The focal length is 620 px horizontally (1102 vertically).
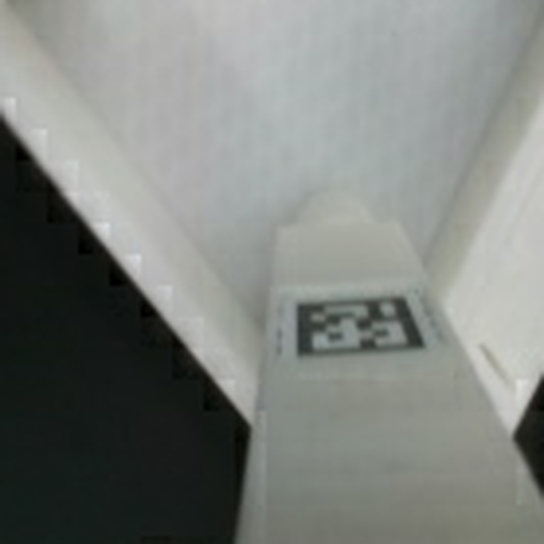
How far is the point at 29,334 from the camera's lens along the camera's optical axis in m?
0.186

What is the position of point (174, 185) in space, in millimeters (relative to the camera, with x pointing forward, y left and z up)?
(178, 27, 14)

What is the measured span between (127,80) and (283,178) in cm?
4.5

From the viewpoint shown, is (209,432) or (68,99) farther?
(209,432)

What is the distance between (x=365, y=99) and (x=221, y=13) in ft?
0.138

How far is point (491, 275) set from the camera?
6.04 inches

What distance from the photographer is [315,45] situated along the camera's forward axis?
172mm

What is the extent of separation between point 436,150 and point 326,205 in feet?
0.109

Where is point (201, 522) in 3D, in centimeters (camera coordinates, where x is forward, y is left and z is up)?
(19.3, 2.1, -4.3)

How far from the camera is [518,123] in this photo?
155mm

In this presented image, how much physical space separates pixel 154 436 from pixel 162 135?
0.051 metres

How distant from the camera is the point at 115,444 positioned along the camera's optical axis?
0.623ft

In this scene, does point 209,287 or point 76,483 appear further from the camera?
point 76,483

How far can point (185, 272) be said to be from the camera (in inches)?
6.45

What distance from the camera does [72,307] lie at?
18.5cm

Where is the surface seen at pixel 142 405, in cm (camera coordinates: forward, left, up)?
(18.8, 3.8, -2.2)

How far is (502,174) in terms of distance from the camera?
152 mm

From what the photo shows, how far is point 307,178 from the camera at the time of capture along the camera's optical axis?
177 mm

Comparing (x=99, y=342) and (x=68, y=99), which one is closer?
(x=68, y=99)

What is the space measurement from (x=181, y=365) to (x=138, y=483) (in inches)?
0.97

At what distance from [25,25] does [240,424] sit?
84 millimetres
